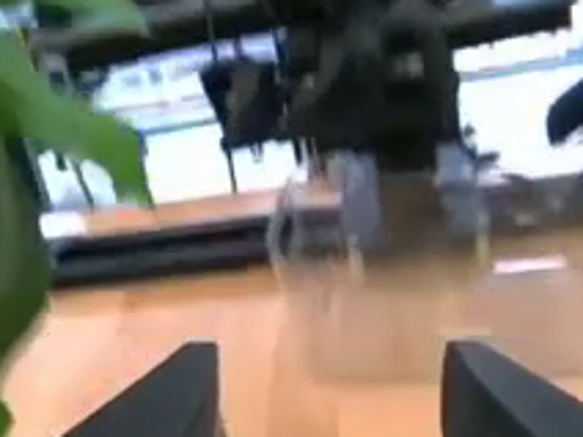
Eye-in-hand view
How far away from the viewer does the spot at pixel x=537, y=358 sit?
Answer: 58.2 cm
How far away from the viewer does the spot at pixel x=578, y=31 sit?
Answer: 124.7 cm
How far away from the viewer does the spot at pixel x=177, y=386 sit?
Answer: 8.8 cm
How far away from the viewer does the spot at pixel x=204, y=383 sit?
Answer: 9.0 cm
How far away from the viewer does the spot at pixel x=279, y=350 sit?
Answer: 68.2 cm
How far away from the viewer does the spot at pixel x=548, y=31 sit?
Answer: 123.7 cm
